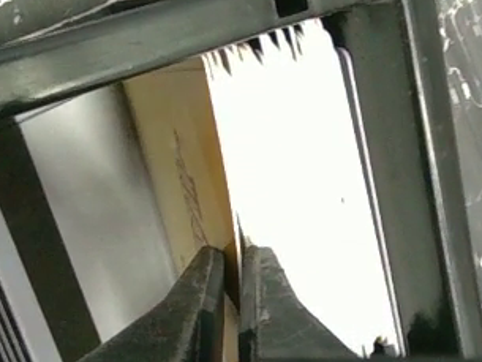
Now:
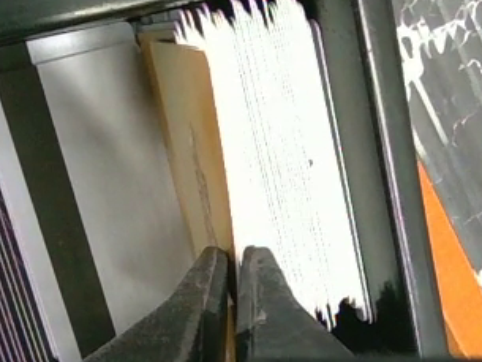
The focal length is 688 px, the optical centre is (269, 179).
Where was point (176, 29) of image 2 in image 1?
[203, 68]
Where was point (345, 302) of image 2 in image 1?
[378, 341]
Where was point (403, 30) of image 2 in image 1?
hidden
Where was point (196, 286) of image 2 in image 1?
on the gripper
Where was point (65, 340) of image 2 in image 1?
out of view
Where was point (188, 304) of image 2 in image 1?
on the gripper
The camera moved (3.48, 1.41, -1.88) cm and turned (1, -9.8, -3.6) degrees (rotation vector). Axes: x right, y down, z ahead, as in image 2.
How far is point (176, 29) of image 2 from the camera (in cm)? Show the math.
Same point in image 1: (203, 68)
Lens distortion: small
Corrected for the turn = (203, 68) rotated by (-1, 9.8, 3.6) degrees = (328, 80)
Parallax in x = 328 − 176 = 152 px
Pixels from centre = 328 − 269 = 59 px
Depth = (focal length × move right − pixels from centre × move ahead) / parallax = (688 × 3.48 − 59 × (-1.88)) / 152 = (2394.24 − (-110.92)) / 152 = 2505.16 / 152 = 16.5 cm
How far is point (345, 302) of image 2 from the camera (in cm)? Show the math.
Same point in image 1: (378, 341)
Lens distortion: small
Corrected for the turn = (378, 341) rotated by (-1, 9.8, 3.6) degrees = (492, 372)
Parallax in x = 492 − 345 = 147 px
Pixels from centre = 492 − 269 = 223 px
Depth = (focal length × move right − pixels from centre × move ahead) / parallax = (688 × 3.48 − 223 × (-1.88)) / 147 = (2394.24 − (-419.24)) / 147 = 2813.48 / 147 = 19.1 cm
